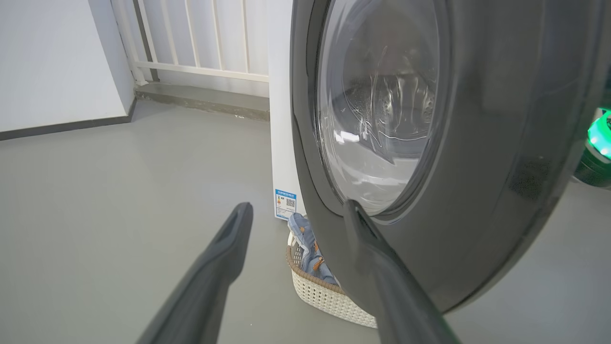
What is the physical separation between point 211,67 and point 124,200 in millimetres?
905

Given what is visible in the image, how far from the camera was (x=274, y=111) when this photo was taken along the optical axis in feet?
1.722

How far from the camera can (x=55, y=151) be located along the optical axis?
1.022 metres

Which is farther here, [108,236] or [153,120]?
[153,120]

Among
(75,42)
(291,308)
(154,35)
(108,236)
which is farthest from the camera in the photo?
(154,35)

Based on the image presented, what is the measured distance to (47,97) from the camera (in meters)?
1.098

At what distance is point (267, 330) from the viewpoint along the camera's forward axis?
18.36 inches

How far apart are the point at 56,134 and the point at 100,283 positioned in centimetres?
111.2

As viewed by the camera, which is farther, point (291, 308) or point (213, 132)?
point (213, 132)

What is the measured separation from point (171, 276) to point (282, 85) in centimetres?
50.9

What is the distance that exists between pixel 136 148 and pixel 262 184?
654 mm

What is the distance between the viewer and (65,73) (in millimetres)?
1087

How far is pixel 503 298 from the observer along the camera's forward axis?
537mm

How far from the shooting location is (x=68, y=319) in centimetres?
45.5

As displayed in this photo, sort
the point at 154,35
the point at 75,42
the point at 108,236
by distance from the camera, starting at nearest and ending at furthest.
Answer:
the point at 108,236
the point at 75,42
the point at 154,35

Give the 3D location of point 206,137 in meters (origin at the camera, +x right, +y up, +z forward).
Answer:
(-0.480, 0.148, 1.174)

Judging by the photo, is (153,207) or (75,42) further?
(75,42)

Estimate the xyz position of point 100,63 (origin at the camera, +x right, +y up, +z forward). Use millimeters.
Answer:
(-1004, 517, 1128)

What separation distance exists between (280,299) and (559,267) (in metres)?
0.770

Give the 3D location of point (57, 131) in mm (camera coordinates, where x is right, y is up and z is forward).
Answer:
(-1284, 190, 1186)

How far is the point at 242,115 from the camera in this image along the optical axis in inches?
55.25

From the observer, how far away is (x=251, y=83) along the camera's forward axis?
4.563 ft

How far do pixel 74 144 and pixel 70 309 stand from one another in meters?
0.946
